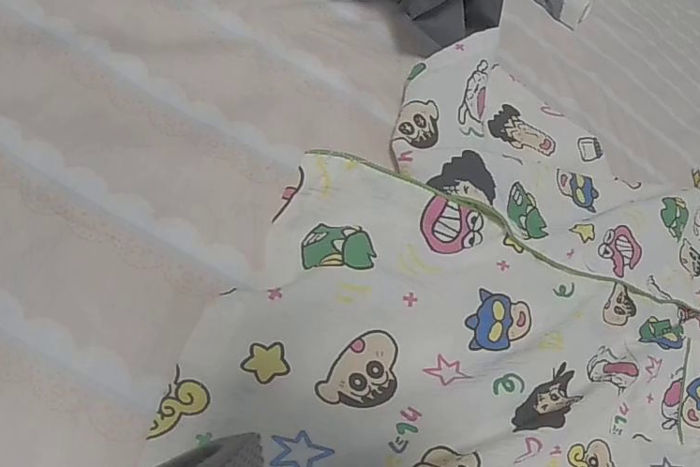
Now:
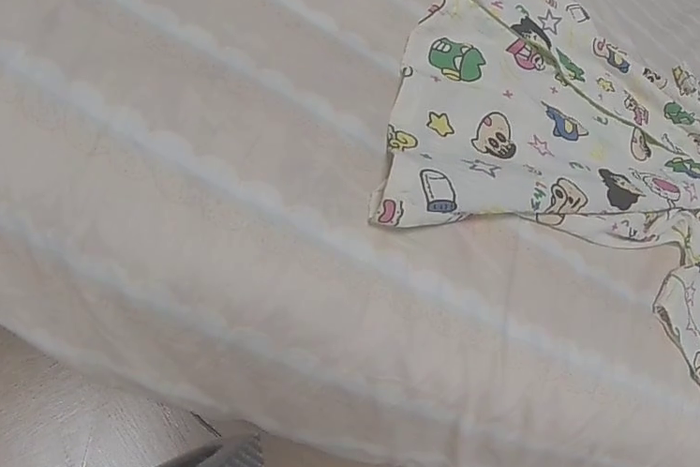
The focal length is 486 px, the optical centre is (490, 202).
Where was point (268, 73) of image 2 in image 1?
[151, 384]
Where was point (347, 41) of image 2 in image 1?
[267, 295]
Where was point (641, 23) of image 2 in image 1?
[666, 131]
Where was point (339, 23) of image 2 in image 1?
[256, 265]
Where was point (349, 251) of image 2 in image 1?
out of view
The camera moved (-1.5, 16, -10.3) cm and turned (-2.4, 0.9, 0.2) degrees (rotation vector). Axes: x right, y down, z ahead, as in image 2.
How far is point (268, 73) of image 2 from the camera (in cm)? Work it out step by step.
Match in image 1: (151, 384)
Lens distortion: too large to triangulate
Depth ~ 29.4 cm
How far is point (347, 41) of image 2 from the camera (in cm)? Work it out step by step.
Match in image 1: (267, 295)
Lens distortion: too large to triangulate
Depth ~ 34.6 cm
